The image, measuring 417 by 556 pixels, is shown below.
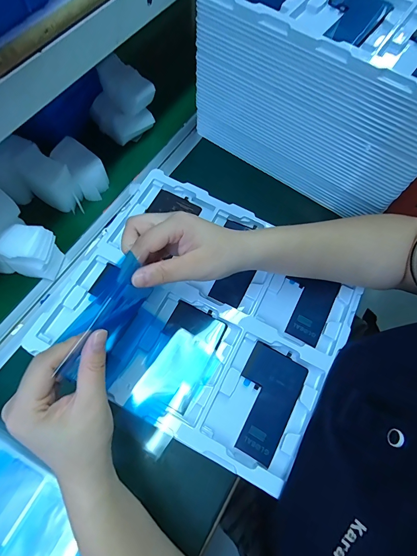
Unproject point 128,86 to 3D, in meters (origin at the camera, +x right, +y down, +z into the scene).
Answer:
(-0.118, -0.280, 0.454)

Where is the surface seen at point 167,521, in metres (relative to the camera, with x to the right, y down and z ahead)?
(-0.041, 0.247, 0.314)

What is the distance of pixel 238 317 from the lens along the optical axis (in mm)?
359

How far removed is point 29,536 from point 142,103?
0.533 metres

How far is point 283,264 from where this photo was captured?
1.098 feet

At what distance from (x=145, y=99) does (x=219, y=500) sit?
1.746 ft

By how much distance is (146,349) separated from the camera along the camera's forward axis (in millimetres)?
351

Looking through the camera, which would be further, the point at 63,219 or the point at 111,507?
the point at 63,219

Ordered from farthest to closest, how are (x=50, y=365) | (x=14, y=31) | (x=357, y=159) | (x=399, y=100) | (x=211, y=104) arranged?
(x=211, y=104) > (x=357, y=159) > (x=399, y=100) > (x=14, y=31) > (x=50, y=365)

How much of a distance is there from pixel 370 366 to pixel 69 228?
45.6 centimetres

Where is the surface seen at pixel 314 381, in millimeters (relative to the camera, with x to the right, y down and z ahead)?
(118, 115, 343)

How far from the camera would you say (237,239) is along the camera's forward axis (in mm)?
309

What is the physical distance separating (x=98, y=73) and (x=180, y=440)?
0.498 meters

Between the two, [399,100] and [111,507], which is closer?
[111,507]

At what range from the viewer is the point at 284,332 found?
0.367 meters

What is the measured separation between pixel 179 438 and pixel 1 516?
0.175 m

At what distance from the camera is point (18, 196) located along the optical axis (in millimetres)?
450

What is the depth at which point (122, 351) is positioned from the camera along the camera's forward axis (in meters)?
0.343

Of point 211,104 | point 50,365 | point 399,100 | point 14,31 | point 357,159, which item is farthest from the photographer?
point 211,104

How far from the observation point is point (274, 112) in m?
0.408

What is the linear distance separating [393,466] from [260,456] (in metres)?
0.139

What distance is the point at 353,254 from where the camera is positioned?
0.341 metres

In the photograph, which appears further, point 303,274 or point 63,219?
point 63,219
